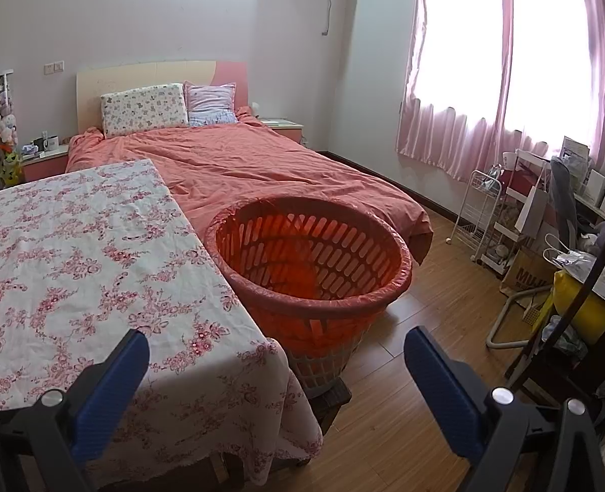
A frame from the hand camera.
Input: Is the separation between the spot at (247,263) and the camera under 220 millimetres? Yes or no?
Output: No.
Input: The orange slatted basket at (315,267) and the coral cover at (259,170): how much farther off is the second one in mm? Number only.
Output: 846
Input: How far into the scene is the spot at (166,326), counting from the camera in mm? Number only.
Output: 241
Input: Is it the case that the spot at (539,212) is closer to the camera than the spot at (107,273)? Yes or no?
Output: No.
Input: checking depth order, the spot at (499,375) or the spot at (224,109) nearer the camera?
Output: spot at (499,375)
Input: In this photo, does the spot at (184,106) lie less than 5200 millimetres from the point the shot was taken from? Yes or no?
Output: Yes.
